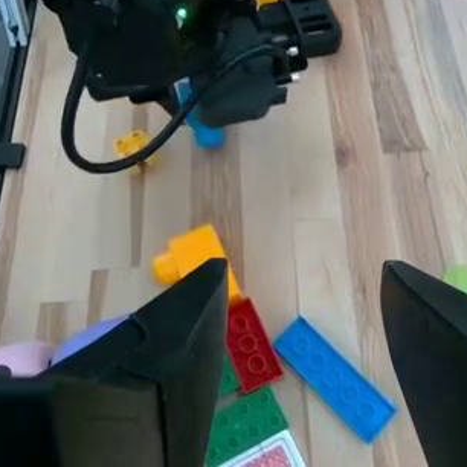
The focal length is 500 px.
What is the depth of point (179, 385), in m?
0.067
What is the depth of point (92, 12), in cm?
21.8
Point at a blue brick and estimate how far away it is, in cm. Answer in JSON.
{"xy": [356, 400], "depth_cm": 35.6}
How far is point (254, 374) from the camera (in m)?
0.363
